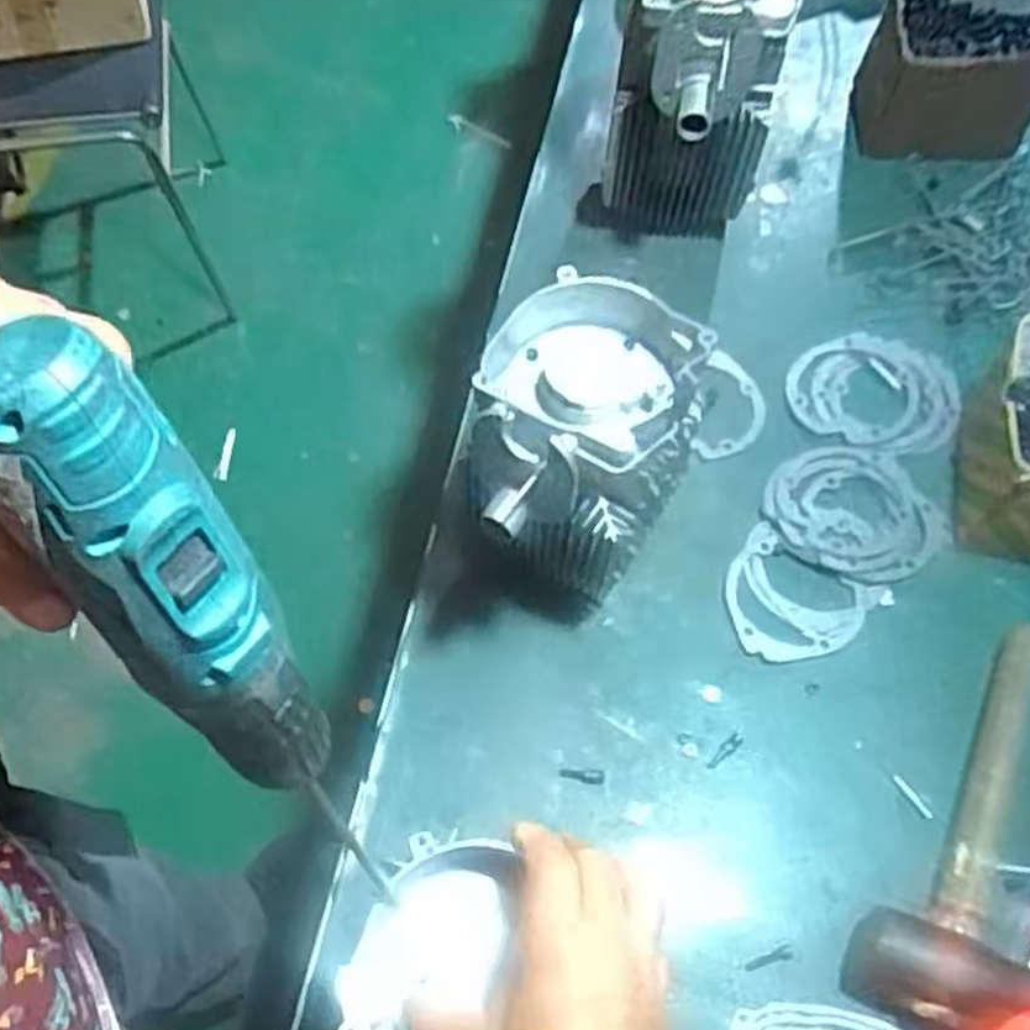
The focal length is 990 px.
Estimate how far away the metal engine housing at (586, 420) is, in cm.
66.3
